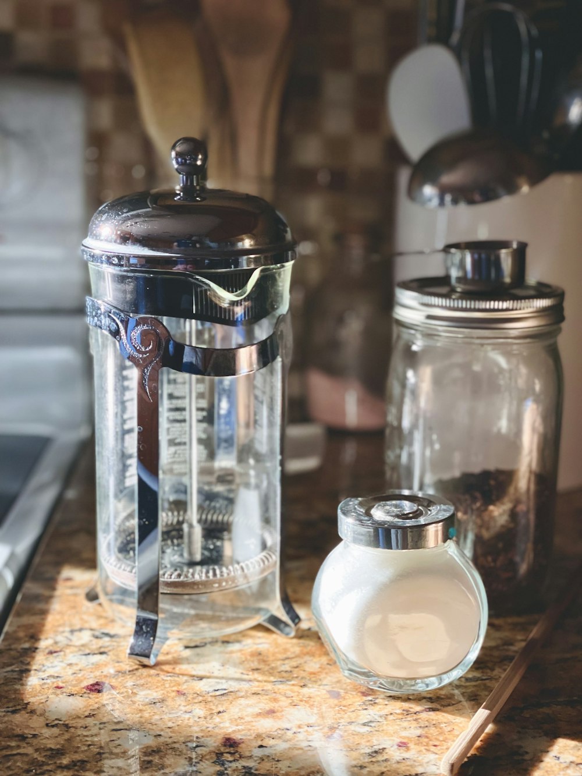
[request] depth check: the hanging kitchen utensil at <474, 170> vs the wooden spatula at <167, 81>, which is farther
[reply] The wooden spatula is further.
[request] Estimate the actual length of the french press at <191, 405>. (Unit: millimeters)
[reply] I'd guess 262 mm.
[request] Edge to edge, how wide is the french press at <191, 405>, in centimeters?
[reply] I'd estimate 10 cm.
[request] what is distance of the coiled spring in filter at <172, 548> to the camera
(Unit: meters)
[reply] I'd estimate 0.78 m.
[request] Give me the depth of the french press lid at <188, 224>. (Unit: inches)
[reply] 27 in, roughly.
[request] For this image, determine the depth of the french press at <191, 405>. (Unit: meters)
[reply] It's roughly 0.76 m from the lens.
